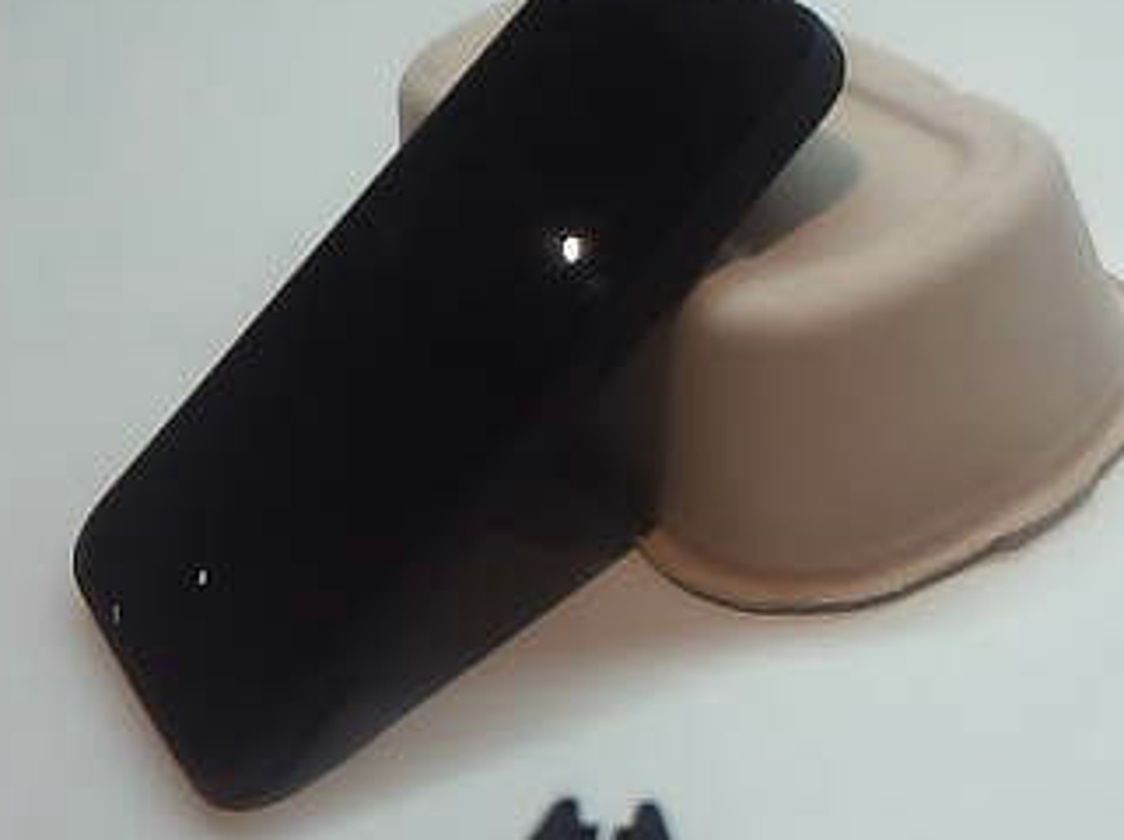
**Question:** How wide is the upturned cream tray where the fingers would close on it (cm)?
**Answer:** 7.7 cm

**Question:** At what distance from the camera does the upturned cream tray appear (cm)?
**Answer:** 27.1 cm

